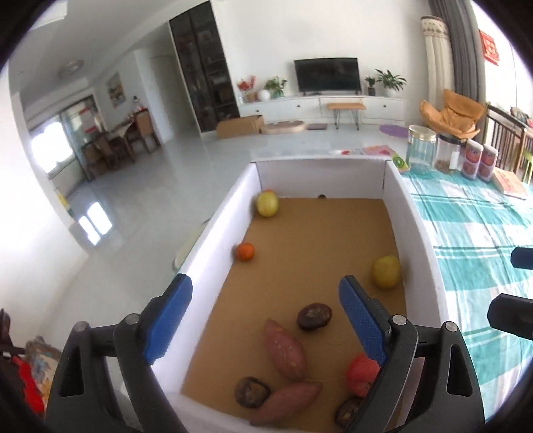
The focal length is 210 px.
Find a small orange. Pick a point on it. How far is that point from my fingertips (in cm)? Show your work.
Where the fingertips would meet: at (263, 274), depth ≈ 13.1 cm
Small orange: at (245, 251), depth ≈ 34.2 cm
Ahead = object depth - fingertip depth = 34.2 - 13.1 = 21.1 cm
Right of the fingertips ≈ -3.1 cm
Down from the fingertips ≈ 1.8 cm
Distance = sqrt(ahead^2 + right^2 + down^2) = sqrt(21.1^2 + (-3.1)^2 + 1.8^2) = 21.4 cm
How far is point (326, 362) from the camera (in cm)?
20.1
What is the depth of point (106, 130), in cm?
353.9
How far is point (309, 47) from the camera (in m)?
1.94
